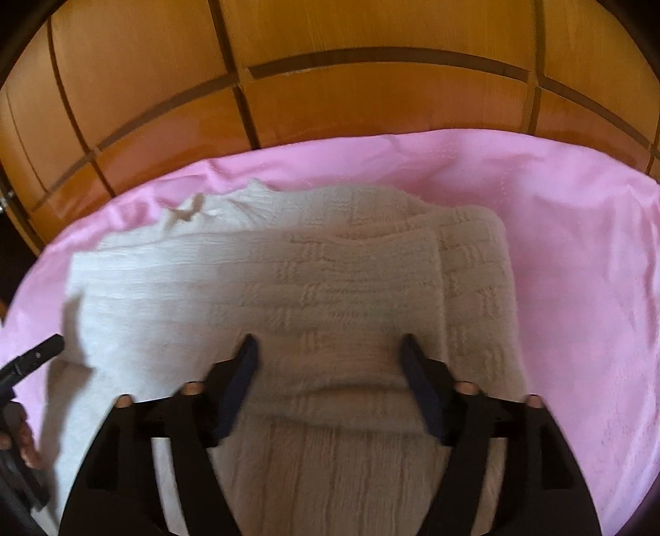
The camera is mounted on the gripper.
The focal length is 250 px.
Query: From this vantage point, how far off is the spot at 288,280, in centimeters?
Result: Its depth is about 15.6 centimeters.
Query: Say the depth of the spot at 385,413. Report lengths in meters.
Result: Somewhere near 0.105 meters.
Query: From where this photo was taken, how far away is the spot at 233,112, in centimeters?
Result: Around 28.1 centimeters.
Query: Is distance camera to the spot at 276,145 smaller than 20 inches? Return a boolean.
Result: true
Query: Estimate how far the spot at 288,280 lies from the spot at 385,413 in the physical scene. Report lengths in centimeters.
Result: Best guess: 9.5 centimeters.
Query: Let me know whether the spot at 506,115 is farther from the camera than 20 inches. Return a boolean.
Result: false
